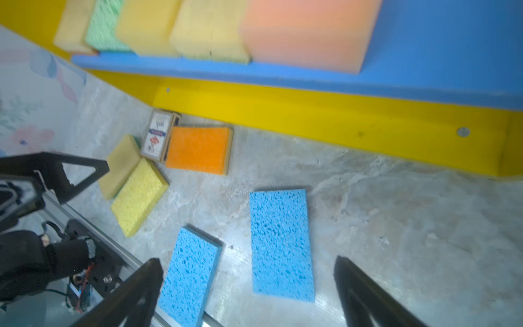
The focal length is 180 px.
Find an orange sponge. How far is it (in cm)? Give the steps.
Position in the image: (200, 145)
Endpoints: (196, 170), (201, 127)
Size in pixels = √((201 − 196)² + (170 − 127)²) = 43 px
Real size ≈ 6.6 cm
Distance = focal length × real size / size in pixels = 180 × 6.6 / 43 = 27.6 cm
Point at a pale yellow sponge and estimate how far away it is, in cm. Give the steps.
Position in the image: (144, 188)
Endpoints: (119, 223), (157, 169)
Size in pixels = √((157 − 119)² + (223 − 169)²) = 66 px
Real size ≈ 12.3 cm
Distance = focal length × real size / size in pixels = 180 × 12.3 / 66 = 33.5 cm
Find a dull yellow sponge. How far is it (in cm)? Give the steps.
Position in the image: (124, 158)
Endpoints: (101, 192), (135, 141)
Size in pixels = √((135 − 101)² + (192 − 141)²) = 61 px
Real size ≈ 12.0 cm
Distance = focal length × real size / size in pixels = 180 × 12.0 / 61 = 35.4 cm
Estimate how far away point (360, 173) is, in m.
0.223
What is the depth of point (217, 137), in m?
0.288
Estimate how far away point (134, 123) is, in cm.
39.9
